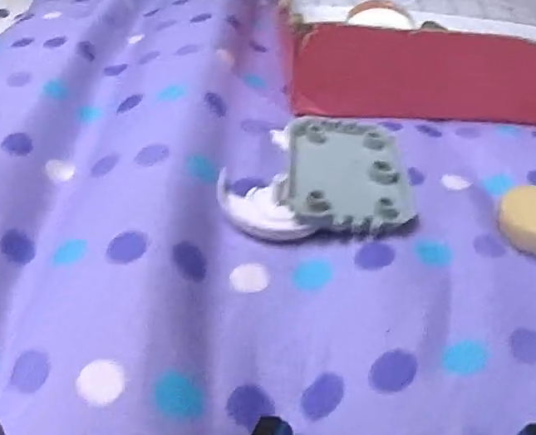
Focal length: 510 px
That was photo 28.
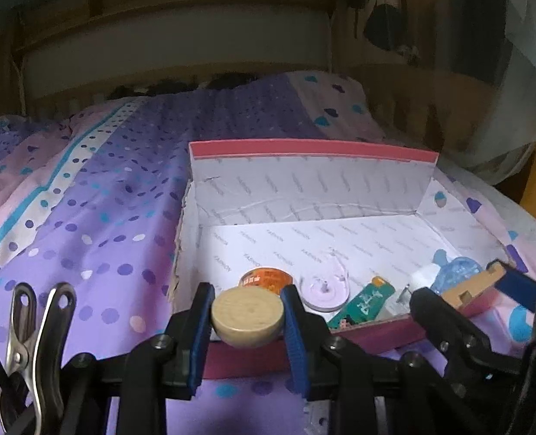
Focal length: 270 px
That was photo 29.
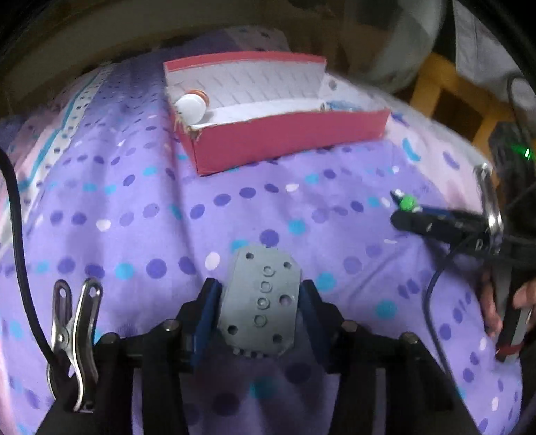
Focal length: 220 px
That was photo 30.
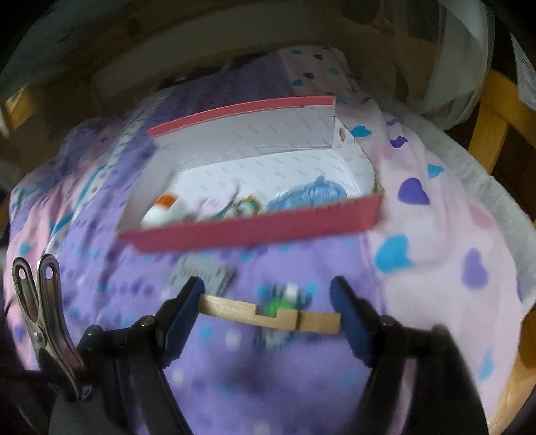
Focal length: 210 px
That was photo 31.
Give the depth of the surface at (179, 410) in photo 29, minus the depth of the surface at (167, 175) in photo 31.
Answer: -199 millimeters
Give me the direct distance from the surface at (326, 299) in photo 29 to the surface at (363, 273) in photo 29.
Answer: 49 millimeters
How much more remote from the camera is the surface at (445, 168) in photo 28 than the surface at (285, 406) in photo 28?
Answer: 80 millimeters
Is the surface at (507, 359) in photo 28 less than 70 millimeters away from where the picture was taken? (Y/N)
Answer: N
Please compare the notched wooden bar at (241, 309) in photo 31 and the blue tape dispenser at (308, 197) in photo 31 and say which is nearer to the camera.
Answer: The notched wooden bar
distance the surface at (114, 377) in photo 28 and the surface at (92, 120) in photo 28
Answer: 127 millimeters
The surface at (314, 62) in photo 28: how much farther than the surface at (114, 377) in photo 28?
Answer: 101 millimeters
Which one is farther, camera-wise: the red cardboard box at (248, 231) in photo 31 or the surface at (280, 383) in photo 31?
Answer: The red cardboard box at (248, 231) in photo 31
